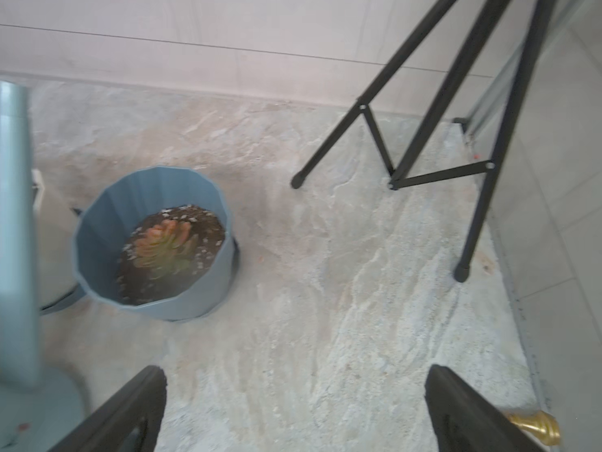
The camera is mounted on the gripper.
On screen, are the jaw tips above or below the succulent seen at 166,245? Below.
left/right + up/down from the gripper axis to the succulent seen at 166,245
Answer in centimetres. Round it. Left 14 cm, then down 6 cm.
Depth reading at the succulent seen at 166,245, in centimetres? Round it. 29 cm.
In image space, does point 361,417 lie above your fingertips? No.
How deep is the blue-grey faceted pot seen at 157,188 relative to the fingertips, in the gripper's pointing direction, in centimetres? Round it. 23 cm.
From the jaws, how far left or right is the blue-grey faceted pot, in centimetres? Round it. Left 16 cm.
